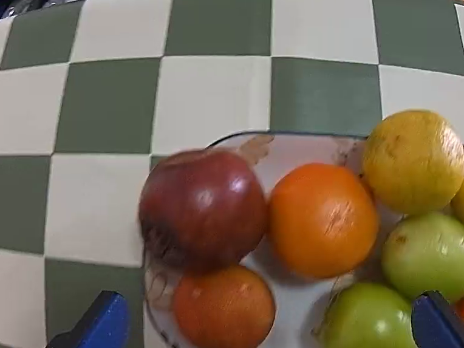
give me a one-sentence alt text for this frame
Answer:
Wrist-camera view of assorted round fruit on a plate, set on a green and white checkered cloth.
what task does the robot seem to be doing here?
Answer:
picking or placing fruit
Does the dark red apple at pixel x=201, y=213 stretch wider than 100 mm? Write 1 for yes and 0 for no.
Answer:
0
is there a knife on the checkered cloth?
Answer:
No, there's no knife in view.
